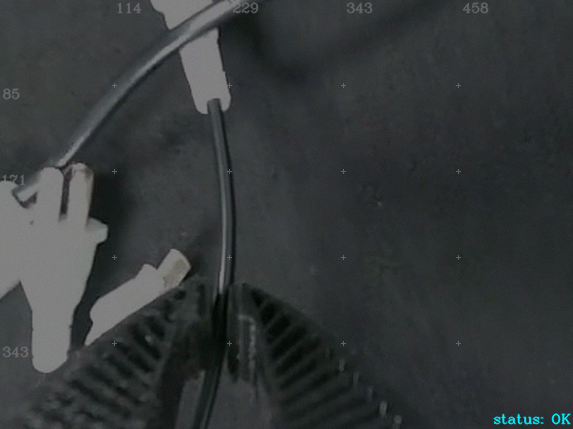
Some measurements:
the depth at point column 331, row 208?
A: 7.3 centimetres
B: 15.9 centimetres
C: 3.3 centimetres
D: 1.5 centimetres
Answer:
B
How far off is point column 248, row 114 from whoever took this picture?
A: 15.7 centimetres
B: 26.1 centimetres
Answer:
A
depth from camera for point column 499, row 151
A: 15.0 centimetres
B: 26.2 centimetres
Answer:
A
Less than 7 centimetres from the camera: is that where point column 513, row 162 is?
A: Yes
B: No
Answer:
B
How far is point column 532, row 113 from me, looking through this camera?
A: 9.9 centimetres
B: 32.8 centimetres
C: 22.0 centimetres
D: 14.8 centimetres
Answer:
D
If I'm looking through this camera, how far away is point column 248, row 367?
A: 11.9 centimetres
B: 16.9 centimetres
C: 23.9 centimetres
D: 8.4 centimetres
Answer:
A
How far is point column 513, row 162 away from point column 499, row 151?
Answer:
0.4 centimetres
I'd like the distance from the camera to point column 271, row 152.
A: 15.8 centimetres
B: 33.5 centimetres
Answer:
A
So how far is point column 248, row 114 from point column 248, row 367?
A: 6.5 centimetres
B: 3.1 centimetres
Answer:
A
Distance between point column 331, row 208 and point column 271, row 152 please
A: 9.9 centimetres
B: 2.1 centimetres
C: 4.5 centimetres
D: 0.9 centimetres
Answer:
B
